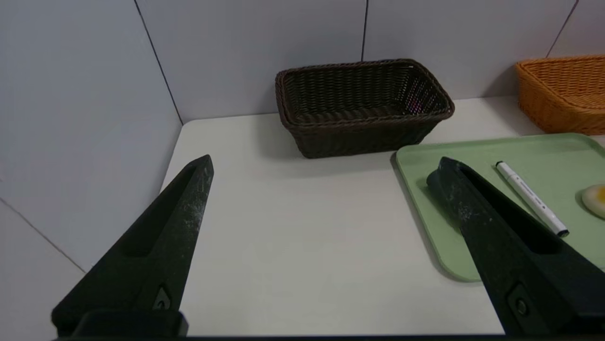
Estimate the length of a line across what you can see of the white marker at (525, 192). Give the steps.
Physical size ≈ 14.5 cm
Edge pixels: (497, 162), (565, 235)
Apparent size = √((565 - 497)² + (235 - 162)²) = 100 px
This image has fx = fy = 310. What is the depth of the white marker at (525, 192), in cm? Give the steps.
Distance = focal length × physical size / apparent size = 310 × 14.5 / 100 = 45.0 cm
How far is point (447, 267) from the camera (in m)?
0.396
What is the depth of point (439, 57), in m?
0.630
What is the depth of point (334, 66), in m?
0.610
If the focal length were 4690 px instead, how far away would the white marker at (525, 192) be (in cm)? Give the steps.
Distance = focal length × physical size / apparent size = 4690 × 14.5 / 100 = 680.0 cm
